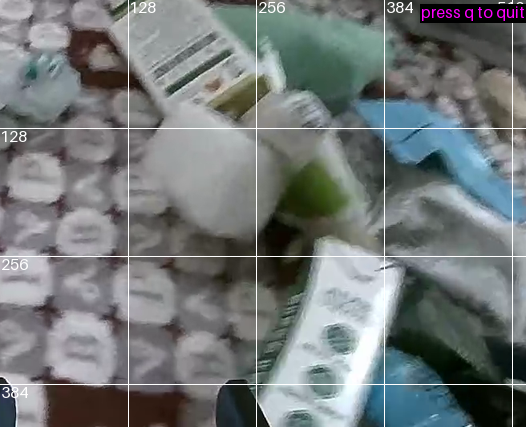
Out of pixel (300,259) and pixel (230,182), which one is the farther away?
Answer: Pixel (300,259)
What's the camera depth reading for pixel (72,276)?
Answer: 18.0 cm
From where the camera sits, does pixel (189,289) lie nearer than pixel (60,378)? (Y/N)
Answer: N
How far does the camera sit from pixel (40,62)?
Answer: 19.1 cm
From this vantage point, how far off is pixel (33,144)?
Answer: 21.1 cm
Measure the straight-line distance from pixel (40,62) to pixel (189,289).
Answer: 11.7 cm
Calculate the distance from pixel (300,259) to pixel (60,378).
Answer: 12.4 cm
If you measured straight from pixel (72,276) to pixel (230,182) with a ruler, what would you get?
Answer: 7.1 cm
